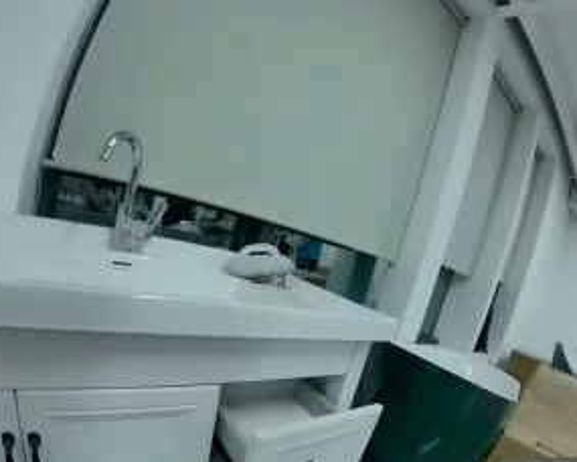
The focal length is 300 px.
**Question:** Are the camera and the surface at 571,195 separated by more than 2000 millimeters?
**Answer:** Yes.

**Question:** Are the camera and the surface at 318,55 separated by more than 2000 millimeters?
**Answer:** No.

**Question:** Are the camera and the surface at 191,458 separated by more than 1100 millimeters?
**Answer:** No.

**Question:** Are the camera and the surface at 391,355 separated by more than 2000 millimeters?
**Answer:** No.

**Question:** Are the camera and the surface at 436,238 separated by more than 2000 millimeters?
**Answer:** No.

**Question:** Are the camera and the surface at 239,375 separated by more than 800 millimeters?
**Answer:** No.

